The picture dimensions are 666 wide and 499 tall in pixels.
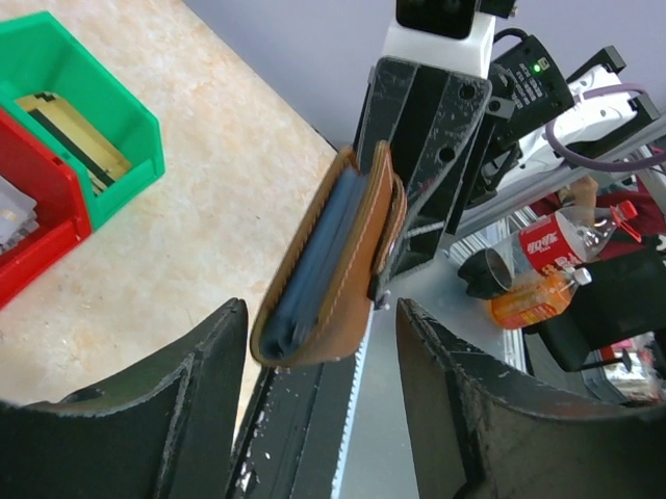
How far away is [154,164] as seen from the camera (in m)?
0.478

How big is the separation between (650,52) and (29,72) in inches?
33.33

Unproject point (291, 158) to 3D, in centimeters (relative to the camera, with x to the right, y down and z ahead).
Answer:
(-6.8, -15.0, 73.9)

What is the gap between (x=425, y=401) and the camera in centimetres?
10.5

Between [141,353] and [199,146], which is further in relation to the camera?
[199,146]

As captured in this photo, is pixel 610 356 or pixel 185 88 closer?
pixel 185 88

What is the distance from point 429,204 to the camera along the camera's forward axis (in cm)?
24.3

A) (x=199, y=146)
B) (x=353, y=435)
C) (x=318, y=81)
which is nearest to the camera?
(x=353, y=435)

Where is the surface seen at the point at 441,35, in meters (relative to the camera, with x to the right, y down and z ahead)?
(0.057, -0.112, 0.236)

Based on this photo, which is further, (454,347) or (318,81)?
(318,81)

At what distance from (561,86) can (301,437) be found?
1.392 ft

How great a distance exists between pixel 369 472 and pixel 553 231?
21.46 inches

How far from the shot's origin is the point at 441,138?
22.0 centimetres

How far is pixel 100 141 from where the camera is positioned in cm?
47.3

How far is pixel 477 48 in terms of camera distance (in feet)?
0.764

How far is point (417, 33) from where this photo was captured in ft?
0.781

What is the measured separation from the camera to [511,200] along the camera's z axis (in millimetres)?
909

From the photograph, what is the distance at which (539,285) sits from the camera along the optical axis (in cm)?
91.9

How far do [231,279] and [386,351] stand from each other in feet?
0.894

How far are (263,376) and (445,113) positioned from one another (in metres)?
0.382

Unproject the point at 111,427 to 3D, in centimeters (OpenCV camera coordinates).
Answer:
(-3.0, 2.4, 5.9)

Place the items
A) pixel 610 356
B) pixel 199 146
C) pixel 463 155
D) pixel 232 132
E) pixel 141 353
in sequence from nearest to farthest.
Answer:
pixel 463 155 → pixel 141 353 → pixel 199 146 → pixel 232 132 → pixel 610 356

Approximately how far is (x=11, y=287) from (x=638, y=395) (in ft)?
14.279
